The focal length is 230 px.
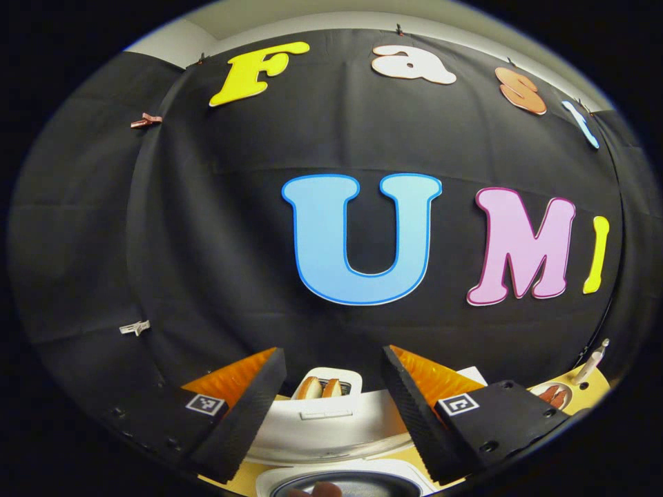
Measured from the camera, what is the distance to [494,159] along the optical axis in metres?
0.310

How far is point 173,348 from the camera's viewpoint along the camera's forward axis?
44.0 cm

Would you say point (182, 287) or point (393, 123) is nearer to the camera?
point (393, 123)

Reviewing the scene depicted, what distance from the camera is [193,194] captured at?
39.2 cm

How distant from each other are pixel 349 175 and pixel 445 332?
1.330ft

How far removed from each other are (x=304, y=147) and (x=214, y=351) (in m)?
0.559

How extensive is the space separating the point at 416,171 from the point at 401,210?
0.085 meters

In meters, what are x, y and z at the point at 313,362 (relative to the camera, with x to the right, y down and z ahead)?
(-0.040, 0.284, 0.424)

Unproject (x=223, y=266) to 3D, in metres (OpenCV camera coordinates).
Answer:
(-0.222, 0.042, 0.415)

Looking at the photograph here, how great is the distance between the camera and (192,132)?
0.379 meters

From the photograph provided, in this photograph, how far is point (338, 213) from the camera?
37.6 cm

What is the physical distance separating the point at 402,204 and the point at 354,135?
165 mm

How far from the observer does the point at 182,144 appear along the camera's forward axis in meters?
0.381

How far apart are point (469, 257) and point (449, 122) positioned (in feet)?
0.983

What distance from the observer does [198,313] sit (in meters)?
0.431

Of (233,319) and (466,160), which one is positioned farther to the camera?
(233,319)

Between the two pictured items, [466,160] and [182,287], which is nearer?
[466,160]

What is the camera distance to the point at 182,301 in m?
0.428

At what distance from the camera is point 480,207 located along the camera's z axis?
13.16 inches

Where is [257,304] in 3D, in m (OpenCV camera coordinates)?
(-0.151, 0.129, 0.423)

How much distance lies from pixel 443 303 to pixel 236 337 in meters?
0.453
